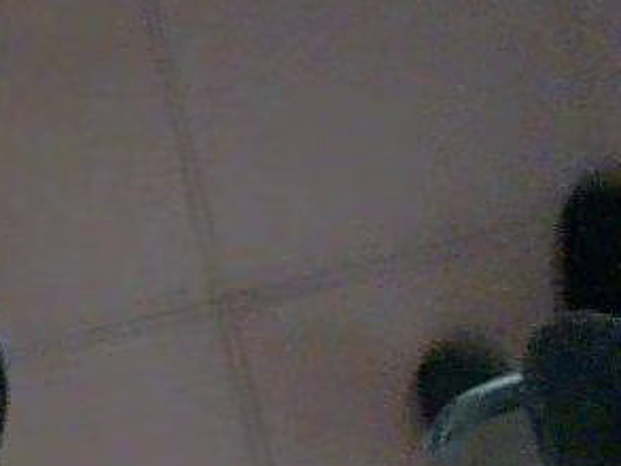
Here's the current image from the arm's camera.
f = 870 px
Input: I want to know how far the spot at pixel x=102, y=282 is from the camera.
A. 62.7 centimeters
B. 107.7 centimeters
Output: A.
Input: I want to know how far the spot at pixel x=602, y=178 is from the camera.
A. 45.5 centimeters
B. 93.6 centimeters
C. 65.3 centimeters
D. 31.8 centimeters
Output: C.
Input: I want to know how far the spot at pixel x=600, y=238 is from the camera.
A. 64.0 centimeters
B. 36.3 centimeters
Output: A.
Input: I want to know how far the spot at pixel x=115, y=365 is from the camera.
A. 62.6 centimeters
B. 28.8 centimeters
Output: A.
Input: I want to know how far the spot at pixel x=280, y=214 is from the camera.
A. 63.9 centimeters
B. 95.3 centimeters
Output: A.
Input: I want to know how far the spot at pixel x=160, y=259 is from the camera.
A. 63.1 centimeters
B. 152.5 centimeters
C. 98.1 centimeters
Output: A.
